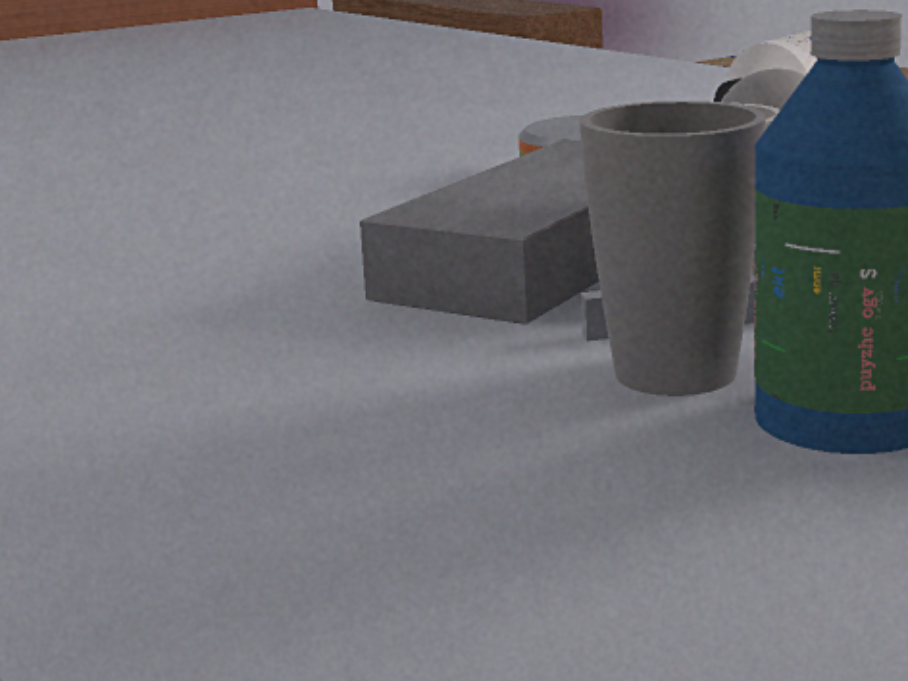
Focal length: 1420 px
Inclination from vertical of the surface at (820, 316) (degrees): 0
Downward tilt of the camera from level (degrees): 19
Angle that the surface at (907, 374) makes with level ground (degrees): 90
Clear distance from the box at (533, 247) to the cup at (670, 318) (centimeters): 5.9
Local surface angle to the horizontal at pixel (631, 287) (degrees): 83
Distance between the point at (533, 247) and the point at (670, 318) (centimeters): 11.4
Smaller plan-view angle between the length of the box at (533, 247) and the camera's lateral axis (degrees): 57
